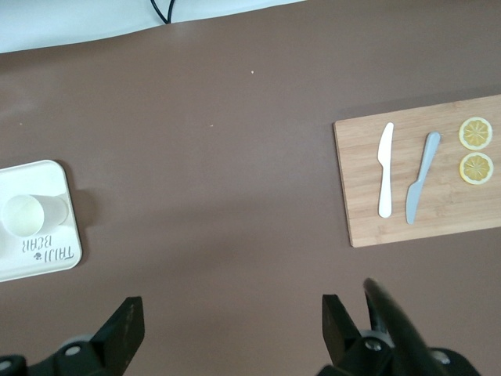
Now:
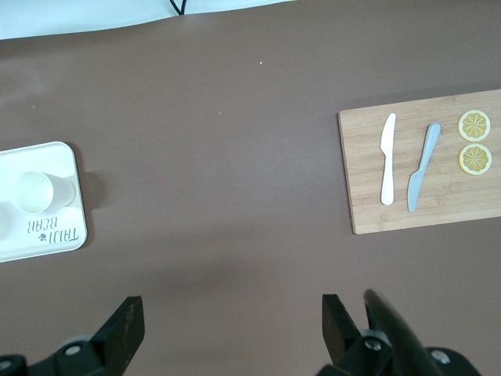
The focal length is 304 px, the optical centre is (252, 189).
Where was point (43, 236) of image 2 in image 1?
[38, 255]
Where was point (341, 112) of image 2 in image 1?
[337, 122]
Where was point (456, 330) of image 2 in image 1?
[456, 341]
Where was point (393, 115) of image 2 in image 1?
[390, 124]
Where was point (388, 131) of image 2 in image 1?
[386, 142]
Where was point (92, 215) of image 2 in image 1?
[86, 232]
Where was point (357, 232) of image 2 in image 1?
[354, 245]
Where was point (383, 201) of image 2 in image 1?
[380, 214]
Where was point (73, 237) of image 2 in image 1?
[69, 255]
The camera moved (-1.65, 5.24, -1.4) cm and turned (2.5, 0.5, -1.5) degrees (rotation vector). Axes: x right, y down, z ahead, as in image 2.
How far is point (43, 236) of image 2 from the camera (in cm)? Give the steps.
Same point in image 1: (38, 255)
Lens distortion: small
With the camera's turn undone = (38, 255) rotated by (-2.5, -0.5, 1.5) degrees = (30, 264)
Shift in y = 264 - 236 = 28 px
Pixels from centre = 264 - 189 = 75 px
Depth = (focal length * move down - pixels from centre * move ahead) / shift = (304 * 5.24 - 75 * (-1.4)) / 28 = (1592.96 - (-105)) / 28 = 1697.96 / 28 = 60.6 cm
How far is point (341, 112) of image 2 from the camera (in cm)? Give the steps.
Same point in image 1: (337, 122)
Lens distortion: small
With the camera's turn undone = (337, 122) rotated by (-2.5, -0.5, 1.5) degrees = (335, 138)
Shift in y = 138 - 112 = 26 px
Pixels from centre = 138 - 189 = -51 px
Depth = (focal length * move down - pixels from centre * move ahead) / shift = (304 * 5.24 - (-51) * (-1.4)) / 26 = (1592.96 - 71.4) / 26 = 1521.56 / 26 = 58.5 cm
